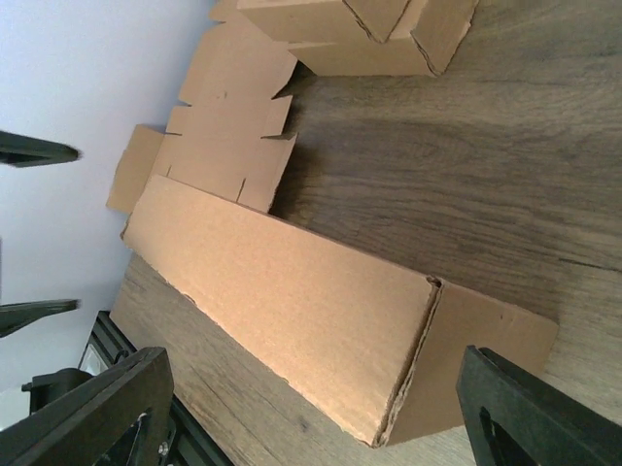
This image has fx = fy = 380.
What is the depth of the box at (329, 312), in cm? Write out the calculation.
Real size ≈ 5.9 cm
Opposite edges: (300, 392), (352, 250)
Size in pixels = √((352 - 300)² + (392 - 250)²) = 151 px
Distance from the camera = focal length · real size / size in pixels = 380 · 5.9 / 151 = 14.8 cm
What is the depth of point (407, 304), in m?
0.131
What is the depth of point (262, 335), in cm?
17.0
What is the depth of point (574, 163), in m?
0.269
